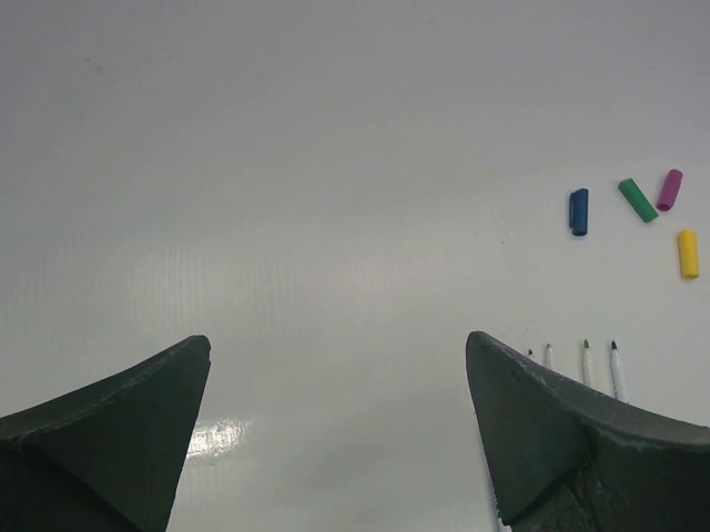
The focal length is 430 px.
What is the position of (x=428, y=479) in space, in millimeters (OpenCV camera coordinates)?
(44, 136, 277)

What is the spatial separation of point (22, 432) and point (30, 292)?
0.275 meters

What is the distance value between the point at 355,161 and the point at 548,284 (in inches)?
7.22

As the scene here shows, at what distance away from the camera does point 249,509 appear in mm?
259

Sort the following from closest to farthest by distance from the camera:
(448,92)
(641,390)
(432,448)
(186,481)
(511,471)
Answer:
(511,471) < (186,481) < (432,448) < (641,390) < (448,92)

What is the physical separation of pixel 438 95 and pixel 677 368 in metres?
0.298

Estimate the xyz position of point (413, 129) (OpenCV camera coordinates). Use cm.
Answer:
(4.6, -12.3, 37.5)

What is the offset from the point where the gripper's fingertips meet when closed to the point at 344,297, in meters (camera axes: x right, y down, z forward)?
(-0.004, -0.005, 0.165)

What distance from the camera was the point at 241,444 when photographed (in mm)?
271

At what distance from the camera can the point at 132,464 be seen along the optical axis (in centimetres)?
9.6

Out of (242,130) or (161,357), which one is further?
(242,130)

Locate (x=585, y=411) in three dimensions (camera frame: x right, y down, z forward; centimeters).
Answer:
(4.4, 2.8, 8.3)

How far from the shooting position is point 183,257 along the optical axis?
309 millimetres

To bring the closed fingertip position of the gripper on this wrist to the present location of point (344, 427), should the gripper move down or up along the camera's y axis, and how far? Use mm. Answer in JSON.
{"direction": "down", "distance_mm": 78}

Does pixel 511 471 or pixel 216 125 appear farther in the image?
pixel 216 125

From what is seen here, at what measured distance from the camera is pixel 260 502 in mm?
261

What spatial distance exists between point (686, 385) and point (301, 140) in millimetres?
356

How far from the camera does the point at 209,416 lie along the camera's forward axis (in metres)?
0.274

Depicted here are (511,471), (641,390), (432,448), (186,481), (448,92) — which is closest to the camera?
(511,471)

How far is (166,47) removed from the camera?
373 mm

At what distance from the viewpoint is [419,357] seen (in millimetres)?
305

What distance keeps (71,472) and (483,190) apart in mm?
342

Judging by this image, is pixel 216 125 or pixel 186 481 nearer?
pixel 186 481

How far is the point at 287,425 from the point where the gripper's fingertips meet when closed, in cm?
15.5

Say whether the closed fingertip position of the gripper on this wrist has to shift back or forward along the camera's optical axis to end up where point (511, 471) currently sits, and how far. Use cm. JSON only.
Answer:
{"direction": "back", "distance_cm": 4.2}

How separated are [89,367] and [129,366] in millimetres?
25

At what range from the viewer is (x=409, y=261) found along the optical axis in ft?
1.083
